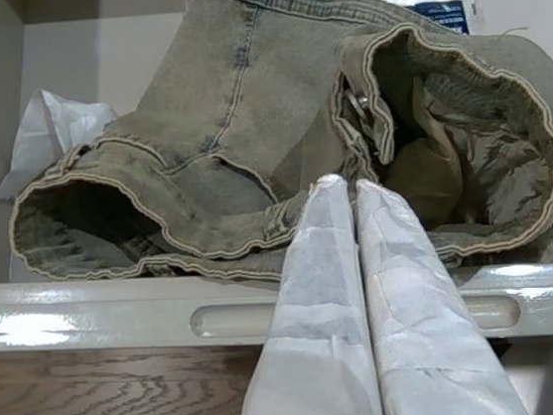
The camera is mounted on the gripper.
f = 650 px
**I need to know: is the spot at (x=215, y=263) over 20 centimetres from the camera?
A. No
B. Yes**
B

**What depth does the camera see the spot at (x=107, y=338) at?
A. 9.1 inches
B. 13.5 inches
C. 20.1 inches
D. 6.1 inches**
B

